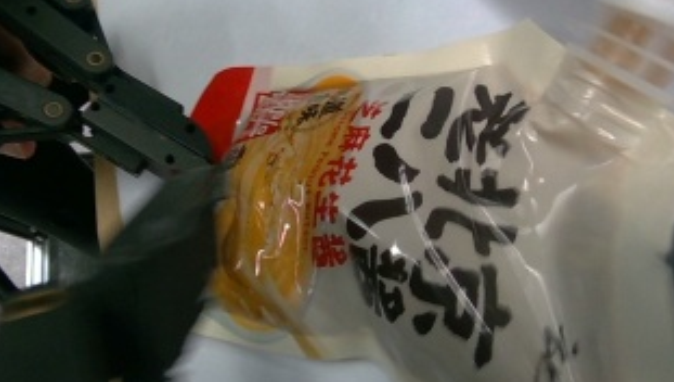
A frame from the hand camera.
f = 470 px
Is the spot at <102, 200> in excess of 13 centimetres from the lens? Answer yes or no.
Yes
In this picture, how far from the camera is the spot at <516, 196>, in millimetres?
103 millimetres
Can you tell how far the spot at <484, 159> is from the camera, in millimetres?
107 millimetres
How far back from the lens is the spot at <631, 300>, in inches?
3.4 inches
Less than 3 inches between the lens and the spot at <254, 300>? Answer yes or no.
No
